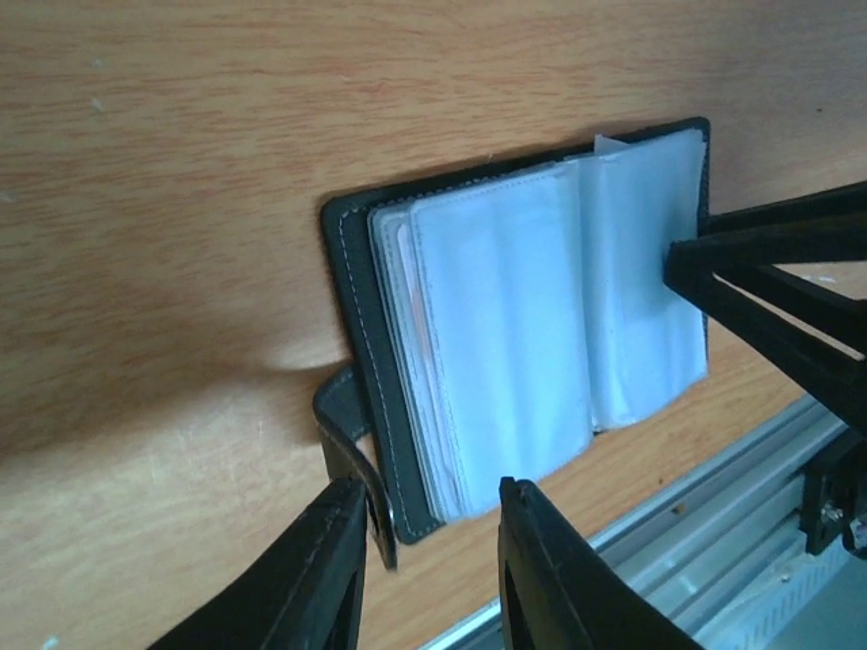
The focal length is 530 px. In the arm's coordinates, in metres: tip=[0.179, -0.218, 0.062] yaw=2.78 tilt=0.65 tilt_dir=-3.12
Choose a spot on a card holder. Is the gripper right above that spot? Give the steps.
Card holder: at (362, 400)
Where the gripper would land: (323, 418)
Gap right in the picture: about 0.012 m
Gap up in the picture: about 0.002 m
Picture right, in the arm's axes = (cos(yaw), sin(yaw)) = (cos(2.78), sin(2.78)) = (-0.935, 0.354)
Picture up, in the arm's axes = (-sin(yaw), cos(yaw)) = (-0.354, -0.935)
Move = gap right * picture right + gap up * picture up = 0.012 * (-0.935, 0.354) + 0.002 * (-0.354, -0.935) = (-0.012, 0.002) m
Goal = tip + move = (0.179, -0.218) + (-0.012, 0.002) = (0.167, -0.216) m
Length of the move = sqrt((-0.012)^2 + 0.002^2) = 0.012 m
Lined up (within 0.02 m)? 0.012 < 0.02, so yes
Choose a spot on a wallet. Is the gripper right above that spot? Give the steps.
Wallet: at (516, 325)
Where the gripper would land: (323, 418)
Gap right in the picture: about 0.058 m
Gap up in the picture: about 0.019 m
Picture right, in the arm's axes = (cos(yaw), sin(yaw)) = (cos(2.78), sin(2.78)) = (-0.935, 0.354)
Picture up, in the arm's axes = (-sin(yaw), cos(yaw)) = (-0.354, -0.935)
Move = gap right * picture right + gap up * picture up = 0.058 * (-0.935, 0.354) + 0.019 * (-0.354, -0.935) = (-0.061, 0.003) m
Goal = tip + move = (0.179, -0.218) + (-0.061, 0.003) = (0.118, -0.215) m
Length of the move = sqrt((-0.061)^2 + 0.003^2) = 0.061 m
Lined up (within 0.02 m)? 0.061 >= 0.02, so no
